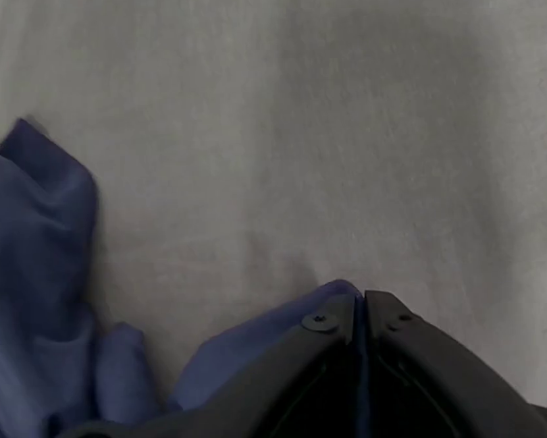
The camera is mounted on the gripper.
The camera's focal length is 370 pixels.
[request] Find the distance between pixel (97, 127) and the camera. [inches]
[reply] About 6.4 in.
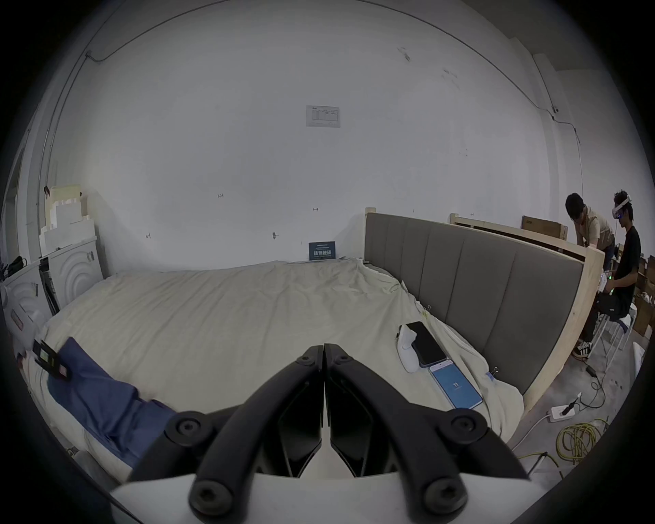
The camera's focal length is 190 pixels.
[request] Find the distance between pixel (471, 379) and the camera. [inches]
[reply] About 11.9 in.
